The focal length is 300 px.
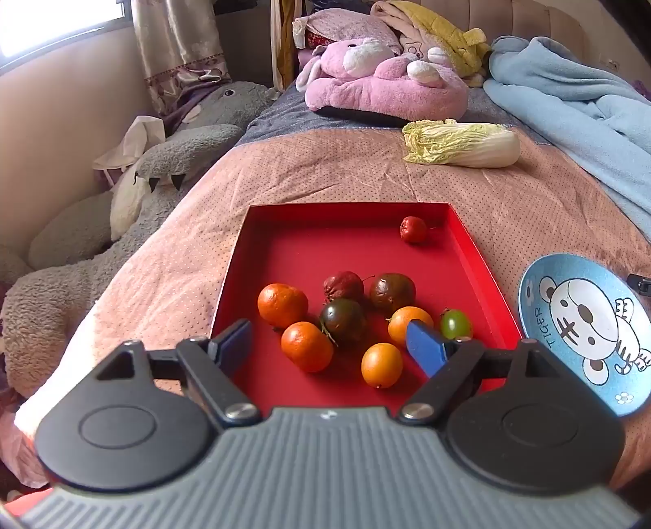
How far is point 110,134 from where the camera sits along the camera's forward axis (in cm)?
97.3

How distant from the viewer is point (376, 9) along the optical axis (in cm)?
102.9

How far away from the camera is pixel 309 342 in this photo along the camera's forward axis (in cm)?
20.4

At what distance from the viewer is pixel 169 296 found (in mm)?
279

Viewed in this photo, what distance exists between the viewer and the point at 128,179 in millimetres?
765

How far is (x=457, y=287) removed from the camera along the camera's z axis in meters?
0.28

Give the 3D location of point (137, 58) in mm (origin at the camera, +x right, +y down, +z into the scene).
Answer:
(-909, -906, 990)

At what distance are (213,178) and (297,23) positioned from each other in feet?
3.06

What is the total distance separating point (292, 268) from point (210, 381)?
23.0 centimetres

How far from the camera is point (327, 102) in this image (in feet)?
1.92

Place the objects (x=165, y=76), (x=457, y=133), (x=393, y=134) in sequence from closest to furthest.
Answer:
1. (x=457, y=133)
2. (x=393, y=134)
3. (x=165, y=76)

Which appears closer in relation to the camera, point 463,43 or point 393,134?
point 393,134

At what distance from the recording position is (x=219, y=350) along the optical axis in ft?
0.34

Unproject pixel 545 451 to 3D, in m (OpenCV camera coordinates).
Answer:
(0.040, 0.038, 0.036)

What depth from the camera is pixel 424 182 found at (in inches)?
16.62

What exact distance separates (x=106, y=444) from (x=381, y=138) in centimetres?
56.4

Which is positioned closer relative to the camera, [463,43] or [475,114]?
[475,114]

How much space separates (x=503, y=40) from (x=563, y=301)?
1278mm

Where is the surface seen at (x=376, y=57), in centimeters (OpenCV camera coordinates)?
(10.0, -41.7, 55.5)

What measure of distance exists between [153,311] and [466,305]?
0.31 m

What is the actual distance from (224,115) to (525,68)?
108.1 centimetres

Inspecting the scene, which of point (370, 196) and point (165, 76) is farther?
point (165, 76)

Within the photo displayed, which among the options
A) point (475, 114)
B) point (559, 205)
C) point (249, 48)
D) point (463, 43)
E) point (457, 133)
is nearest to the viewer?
point (559, 205)
